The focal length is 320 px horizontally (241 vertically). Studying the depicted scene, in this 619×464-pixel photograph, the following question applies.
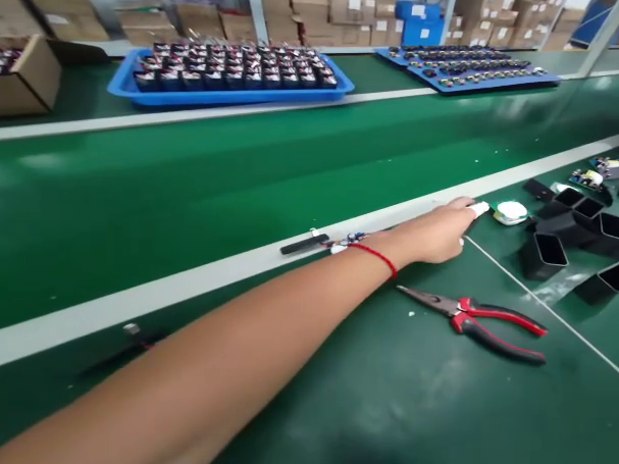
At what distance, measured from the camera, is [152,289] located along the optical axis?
1.321 ft

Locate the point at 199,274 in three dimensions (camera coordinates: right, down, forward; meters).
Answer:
(-0.103, 0.052, 0.409)

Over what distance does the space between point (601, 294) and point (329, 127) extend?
0.572m

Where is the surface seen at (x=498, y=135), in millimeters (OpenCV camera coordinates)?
(384, -259, 565)

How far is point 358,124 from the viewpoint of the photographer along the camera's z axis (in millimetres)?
623

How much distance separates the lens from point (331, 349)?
35.1 cm

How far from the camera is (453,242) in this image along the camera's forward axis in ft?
0.999

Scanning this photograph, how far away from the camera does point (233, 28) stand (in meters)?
2.462

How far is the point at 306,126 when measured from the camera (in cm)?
63.4

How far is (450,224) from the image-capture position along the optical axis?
30.3 cm

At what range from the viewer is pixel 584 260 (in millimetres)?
352

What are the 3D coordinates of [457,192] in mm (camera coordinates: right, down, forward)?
(222, -75, 458)

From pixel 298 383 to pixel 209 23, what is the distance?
3.223 m

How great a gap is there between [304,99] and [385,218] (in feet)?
1.469

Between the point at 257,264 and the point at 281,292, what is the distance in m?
0.177

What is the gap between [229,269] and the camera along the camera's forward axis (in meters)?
0.403

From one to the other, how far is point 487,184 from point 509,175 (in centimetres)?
5.8
